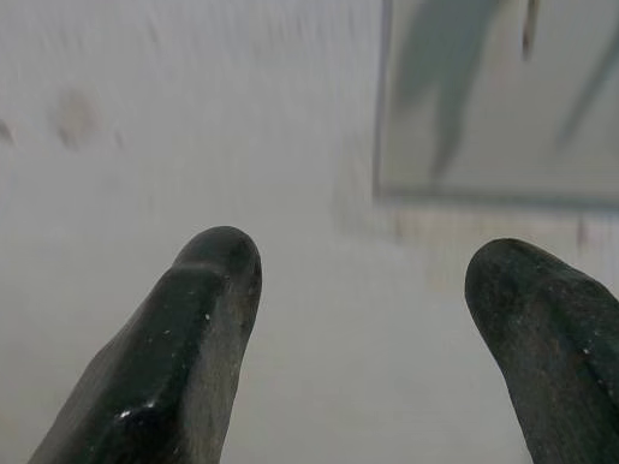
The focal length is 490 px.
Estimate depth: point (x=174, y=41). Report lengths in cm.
21.7cm.

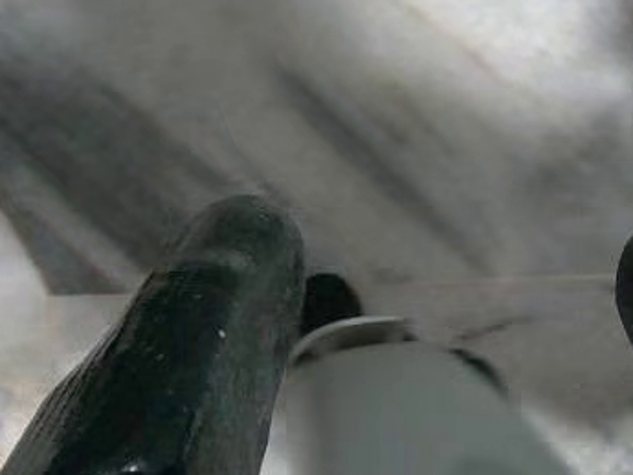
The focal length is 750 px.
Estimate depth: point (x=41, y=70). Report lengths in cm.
63.7cm.

